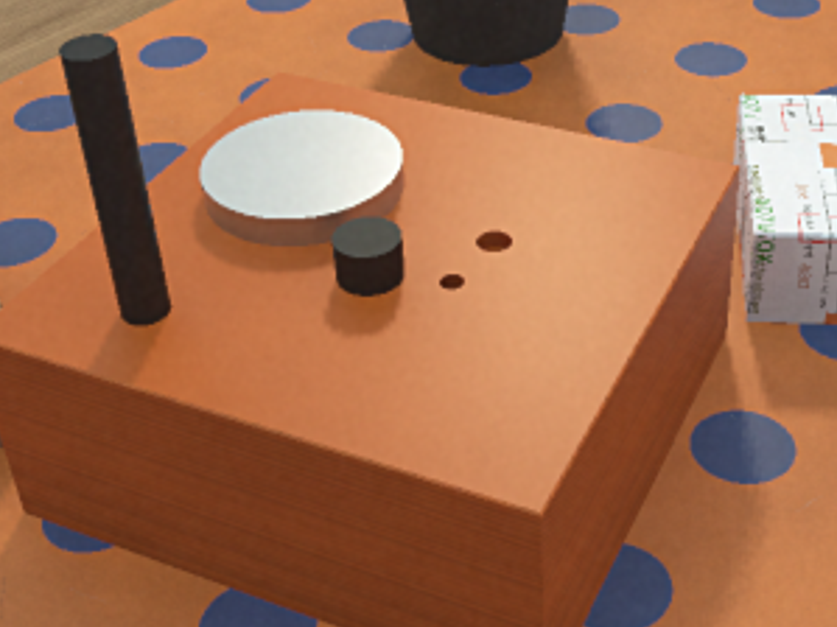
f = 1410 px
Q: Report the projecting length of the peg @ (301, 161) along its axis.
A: about 8mm
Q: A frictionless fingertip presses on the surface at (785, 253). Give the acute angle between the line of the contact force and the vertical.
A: about 90 deg
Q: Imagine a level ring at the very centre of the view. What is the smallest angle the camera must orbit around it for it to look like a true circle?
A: about 52 deg
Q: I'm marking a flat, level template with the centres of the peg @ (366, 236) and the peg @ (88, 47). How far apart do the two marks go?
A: about 51mm
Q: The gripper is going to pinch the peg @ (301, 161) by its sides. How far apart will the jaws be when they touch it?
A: about 50mm
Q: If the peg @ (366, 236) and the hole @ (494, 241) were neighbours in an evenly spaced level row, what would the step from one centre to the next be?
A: about 31mm
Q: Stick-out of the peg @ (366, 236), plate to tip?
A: about 11mm
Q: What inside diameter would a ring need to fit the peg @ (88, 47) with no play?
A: about 11mm
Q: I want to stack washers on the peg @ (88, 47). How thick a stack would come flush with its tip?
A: about 66mm
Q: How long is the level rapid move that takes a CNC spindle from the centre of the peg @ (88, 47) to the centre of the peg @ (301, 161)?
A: about 57mm
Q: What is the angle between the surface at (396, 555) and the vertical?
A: about 0 deg
